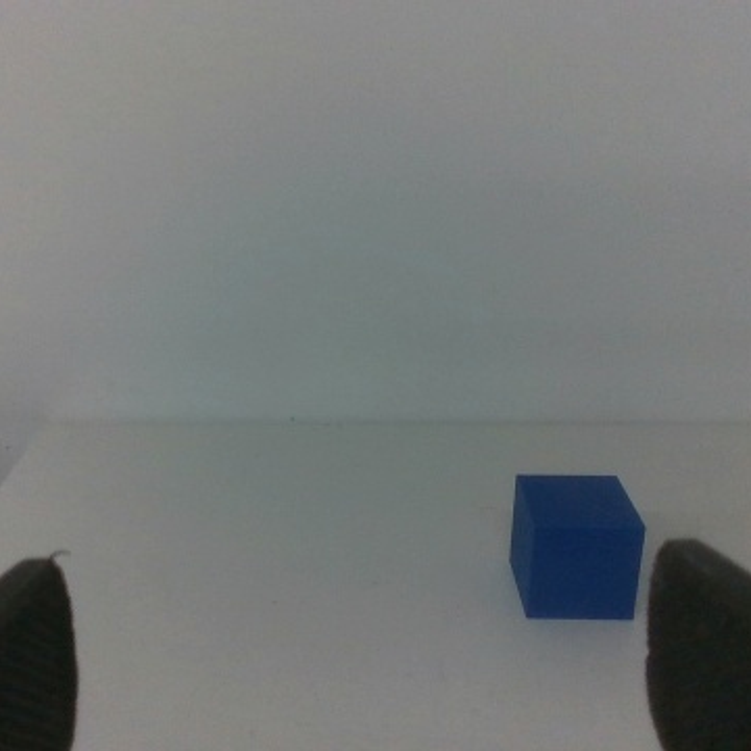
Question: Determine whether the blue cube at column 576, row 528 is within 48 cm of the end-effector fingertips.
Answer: yes

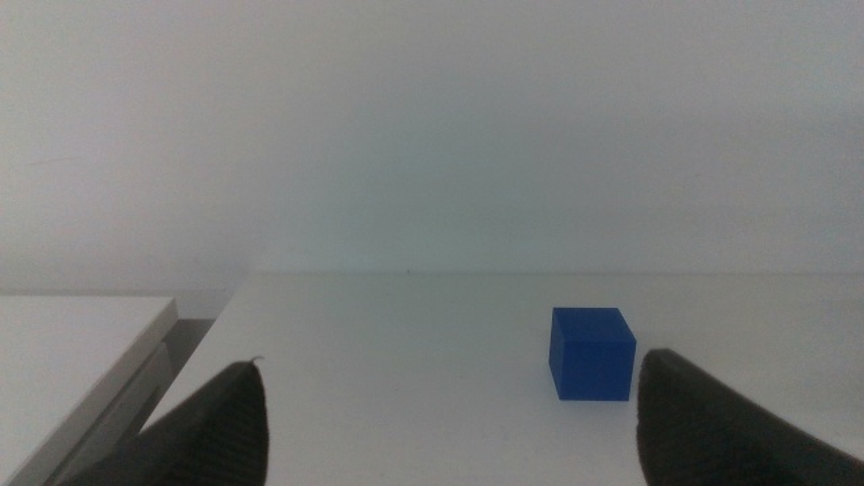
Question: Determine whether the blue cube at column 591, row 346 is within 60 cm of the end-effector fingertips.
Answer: yes

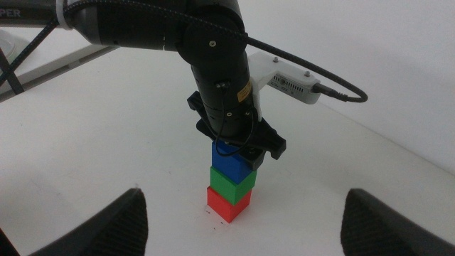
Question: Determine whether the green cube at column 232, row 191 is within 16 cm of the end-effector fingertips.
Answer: no

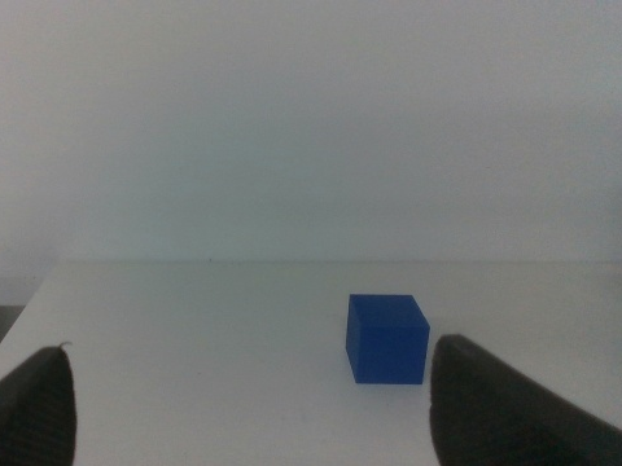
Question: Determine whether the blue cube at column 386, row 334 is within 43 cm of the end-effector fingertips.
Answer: yes

